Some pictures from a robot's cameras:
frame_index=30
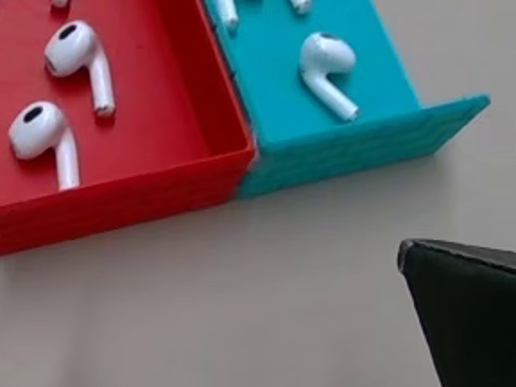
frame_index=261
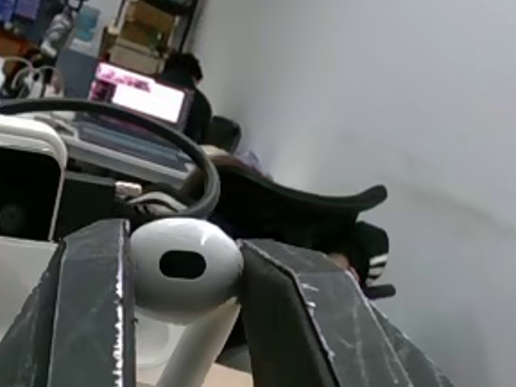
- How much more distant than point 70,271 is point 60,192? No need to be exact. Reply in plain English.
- Measured from the camera, point 60,192 sits behind point 70,271 by 12cm.
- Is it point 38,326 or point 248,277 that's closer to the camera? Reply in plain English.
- Between point 38,326 and point 248,277, the one more in the foreground is point 38,326.
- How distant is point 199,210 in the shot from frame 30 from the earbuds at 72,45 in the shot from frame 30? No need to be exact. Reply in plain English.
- distance from the earbuds at 72,45 in the shot from frame 30 to point 199,210 in the shot from frame 30 is roughly 6cm
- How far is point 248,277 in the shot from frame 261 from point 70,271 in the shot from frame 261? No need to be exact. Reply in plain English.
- Going straight from point 248,277 in the shot from frame 261 to point 70,271 in the shot from frame 261 covers 3cm.
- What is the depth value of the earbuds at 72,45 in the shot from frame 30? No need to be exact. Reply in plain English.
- The camera depth at the earbuds at 72,45 in the shot from frame 30 is 21cm.
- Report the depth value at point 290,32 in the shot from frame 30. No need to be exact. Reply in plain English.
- The camera depth at point 290,32 in the shot from frame 30 is 24cm.
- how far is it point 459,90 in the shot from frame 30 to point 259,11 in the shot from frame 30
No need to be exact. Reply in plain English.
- The distance of point 459,90 in the shot from frame 30 from point 259,11 in the shot from frame 30 is about 7cm.
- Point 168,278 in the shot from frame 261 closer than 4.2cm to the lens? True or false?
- false
